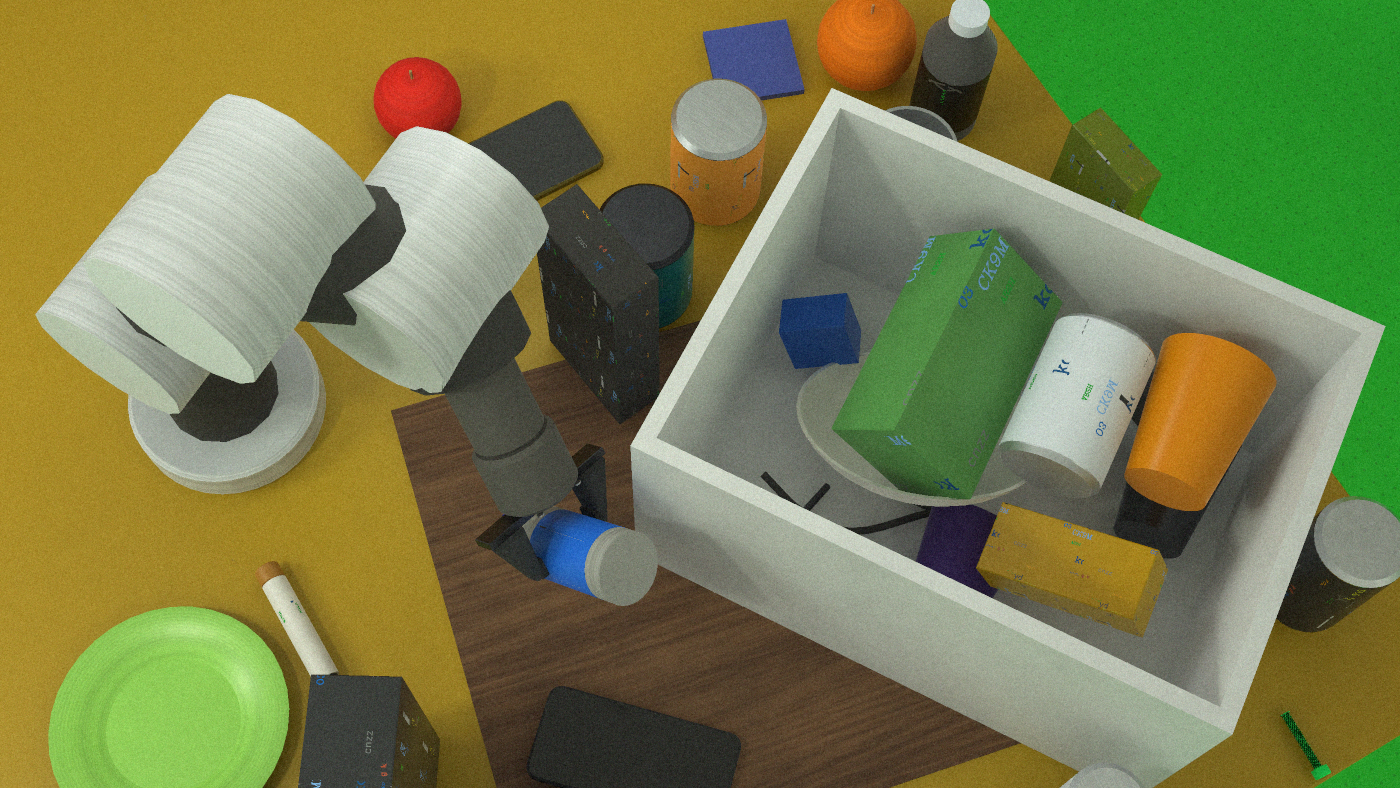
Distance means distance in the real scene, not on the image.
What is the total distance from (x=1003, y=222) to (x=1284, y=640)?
0.38 meters

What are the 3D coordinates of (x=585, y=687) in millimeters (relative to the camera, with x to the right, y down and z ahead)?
(-83, 213, 1201)

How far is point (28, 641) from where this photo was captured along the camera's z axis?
1.21 meters

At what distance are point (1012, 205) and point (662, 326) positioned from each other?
1.008 ft

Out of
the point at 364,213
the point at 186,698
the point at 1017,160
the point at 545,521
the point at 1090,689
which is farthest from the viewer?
the point at 1017,160

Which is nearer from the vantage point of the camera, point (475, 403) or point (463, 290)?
point (463, 290)

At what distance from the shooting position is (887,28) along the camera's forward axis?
4.425ft

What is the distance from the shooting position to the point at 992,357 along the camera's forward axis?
3.749 feet

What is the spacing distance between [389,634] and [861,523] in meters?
0.36

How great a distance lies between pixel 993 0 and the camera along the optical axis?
249.9 centimetres

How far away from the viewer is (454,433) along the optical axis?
1.28m

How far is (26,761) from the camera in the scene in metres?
1.18

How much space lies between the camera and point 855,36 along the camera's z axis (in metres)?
1.35

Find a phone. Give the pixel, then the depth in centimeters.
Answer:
(626, 746), 117.7 centimeters

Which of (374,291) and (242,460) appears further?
(242,460)

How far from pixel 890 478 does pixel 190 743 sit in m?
0.53

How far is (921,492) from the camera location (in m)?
1.16

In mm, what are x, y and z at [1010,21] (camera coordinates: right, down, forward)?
(466, -559, 2484)

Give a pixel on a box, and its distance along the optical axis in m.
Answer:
[1105, 166], 1.293 m
